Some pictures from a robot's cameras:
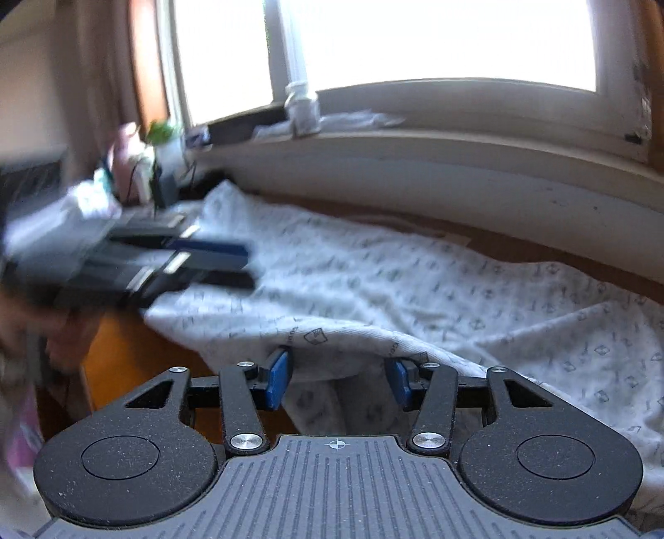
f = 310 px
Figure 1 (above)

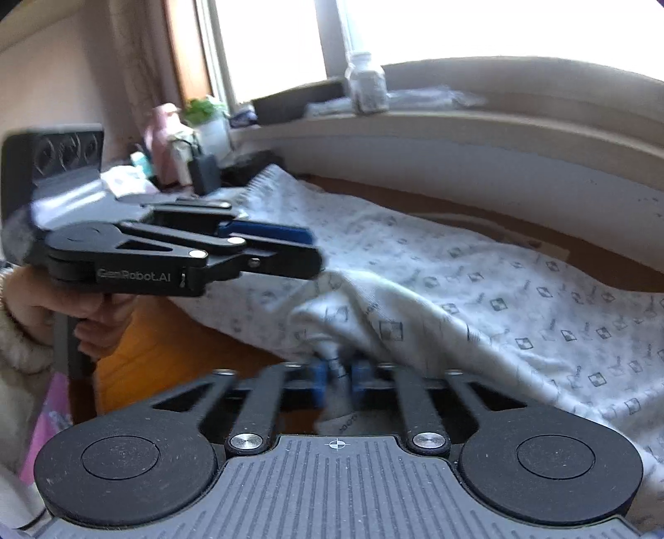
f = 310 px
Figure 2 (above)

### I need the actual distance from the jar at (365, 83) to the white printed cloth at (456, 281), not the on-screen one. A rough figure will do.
0.27 metres

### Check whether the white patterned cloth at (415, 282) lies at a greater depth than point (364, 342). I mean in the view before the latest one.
Yep

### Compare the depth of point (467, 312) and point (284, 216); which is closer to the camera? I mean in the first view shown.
Point (467, 312)

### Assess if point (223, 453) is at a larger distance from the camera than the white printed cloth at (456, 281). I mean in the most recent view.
Nope

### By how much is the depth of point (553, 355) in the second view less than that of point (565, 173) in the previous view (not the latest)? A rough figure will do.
0.07 metres

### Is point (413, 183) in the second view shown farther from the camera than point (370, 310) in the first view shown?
Yep

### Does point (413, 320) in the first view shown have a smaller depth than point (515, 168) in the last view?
Yep

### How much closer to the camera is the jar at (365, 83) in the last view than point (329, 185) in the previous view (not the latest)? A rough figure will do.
0.15 metres

